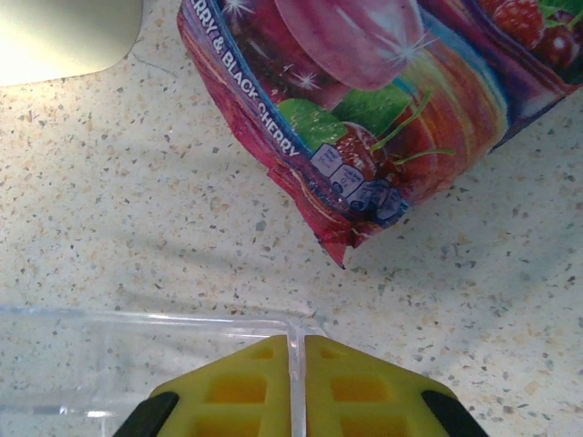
Give me the depth of point (256, 348). Report lengths in centimeters. Roughly is fine. Answer in JSON.

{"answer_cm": 8}

Which is farther from the spot the photo was taken from, point (531, 376) or point (36, 165)? Answer in JSON.

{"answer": "point (36, 165)"}

Say how far point (36, 165) is from point (97, 229). Report lengths in centimeters. Roughly is fine. Answer in JSON.

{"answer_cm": 5}

Please report the distance between the lens and point (312, 31). Report lengths in centimeters. Roughly is fine. Answer in JSON.

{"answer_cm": 10}

Which is at a greater distance from the camera, point (331, 147) or point (97, 229)? Answer in JSON.

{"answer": "point (97, 229)"}

